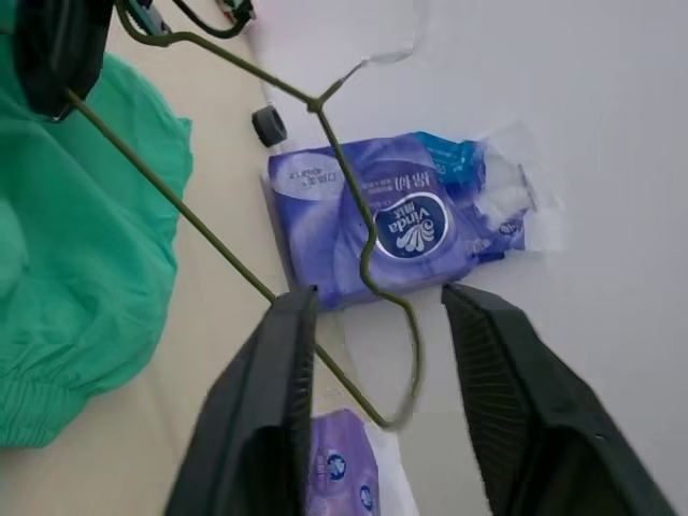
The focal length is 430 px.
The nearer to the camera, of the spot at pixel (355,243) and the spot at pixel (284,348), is the spot at pixel (284,348).
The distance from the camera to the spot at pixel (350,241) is 59.7 cm.
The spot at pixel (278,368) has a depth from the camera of 6.7 cm.
